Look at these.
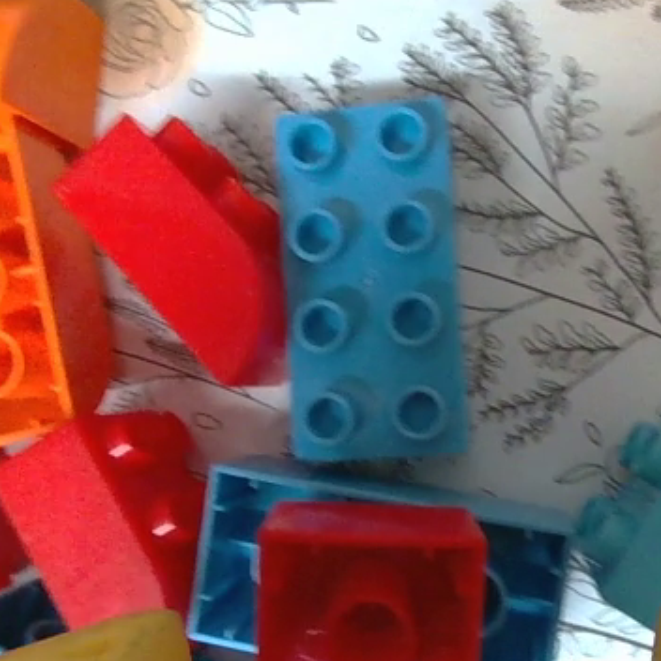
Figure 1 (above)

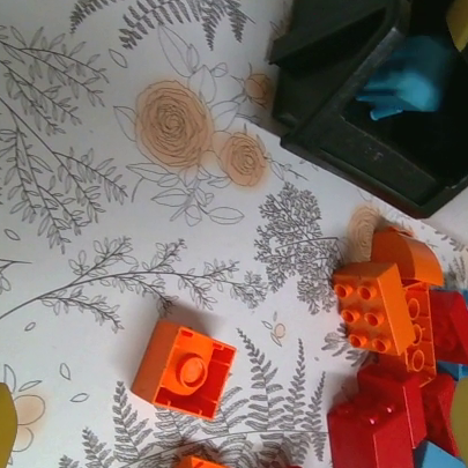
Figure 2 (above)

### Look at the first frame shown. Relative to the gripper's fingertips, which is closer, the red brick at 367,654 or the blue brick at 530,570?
the red brick

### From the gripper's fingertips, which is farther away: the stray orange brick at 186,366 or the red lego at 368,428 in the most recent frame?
the red lego

